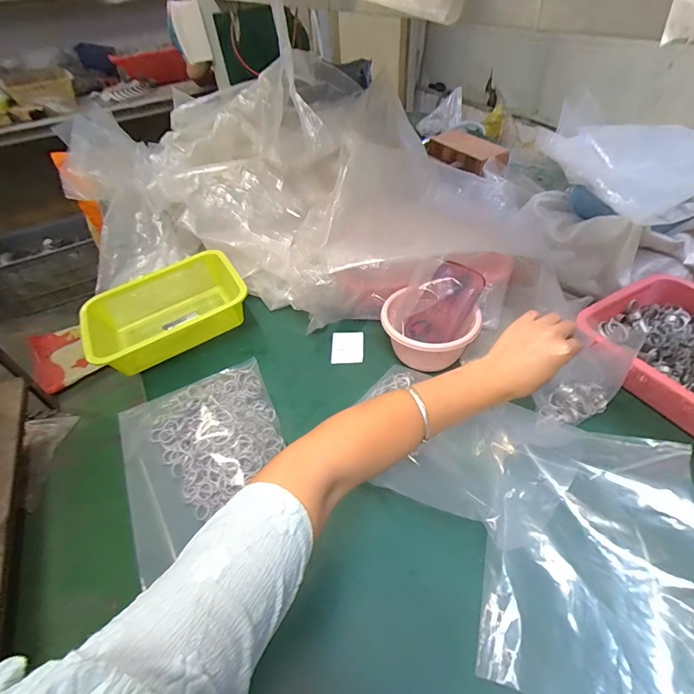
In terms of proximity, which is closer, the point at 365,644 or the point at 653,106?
the point at 365,644

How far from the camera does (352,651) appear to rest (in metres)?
0.396

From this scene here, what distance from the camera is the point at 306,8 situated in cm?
104.3

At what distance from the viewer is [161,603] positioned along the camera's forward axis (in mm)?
209

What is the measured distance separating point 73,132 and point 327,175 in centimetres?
64.1

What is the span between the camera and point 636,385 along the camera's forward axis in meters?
0.538

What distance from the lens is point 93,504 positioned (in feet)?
4.597

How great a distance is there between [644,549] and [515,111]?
245.8 cm

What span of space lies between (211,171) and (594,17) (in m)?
0.659

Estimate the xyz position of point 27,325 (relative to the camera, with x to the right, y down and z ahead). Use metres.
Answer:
(-1.697, -0.116, 2.056)

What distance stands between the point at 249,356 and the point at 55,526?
4.099 ft

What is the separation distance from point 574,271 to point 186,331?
0.677 meters

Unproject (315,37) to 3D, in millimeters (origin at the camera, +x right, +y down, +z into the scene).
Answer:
(-89, -881, 1102)

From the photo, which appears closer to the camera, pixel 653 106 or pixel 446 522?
pixel 446 522

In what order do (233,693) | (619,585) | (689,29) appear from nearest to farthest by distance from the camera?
(233,693) < (689,29) < (619,585)

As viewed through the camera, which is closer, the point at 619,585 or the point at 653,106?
the point at 619,585

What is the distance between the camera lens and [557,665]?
35.6 cm

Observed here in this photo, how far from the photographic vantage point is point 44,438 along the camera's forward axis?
154.6cm

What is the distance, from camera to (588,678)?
350 millimetres

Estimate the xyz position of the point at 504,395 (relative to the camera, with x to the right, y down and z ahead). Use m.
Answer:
(0.163, 0.050, 0.400)

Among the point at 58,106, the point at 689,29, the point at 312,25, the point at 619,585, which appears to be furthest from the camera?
the point at 58,106

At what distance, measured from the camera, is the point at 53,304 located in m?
2.325

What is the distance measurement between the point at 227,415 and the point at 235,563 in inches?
13.53
